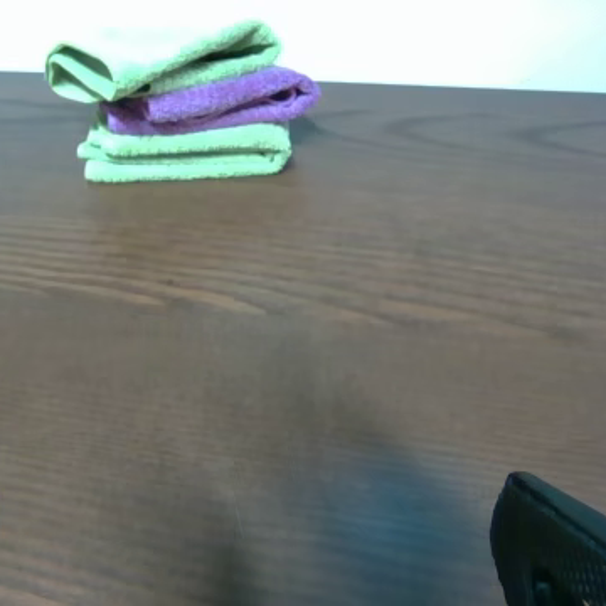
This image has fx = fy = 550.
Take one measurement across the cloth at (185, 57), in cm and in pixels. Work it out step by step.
Actual size ≈ 17.9 cm
Endpoints: (45, 70), (278, 50)
Apparent size = √((278 - 45)² + (70 - 50)²) = 234 px
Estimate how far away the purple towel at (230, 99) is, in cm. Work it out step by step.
Actual size ≈ 16.3 cm
Endpoints: (106, 114), (318, 89)
Apparent size = √((318 - 106)² + (114 - 89)²) = 213 px
Depth = focal length · actual size / apparent size = 550 · 16.3 / 213 = 42.1 cm
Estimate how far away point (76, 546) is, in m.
0.229
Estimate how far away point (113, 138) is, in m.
0.412
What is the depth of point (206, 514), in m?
0.237
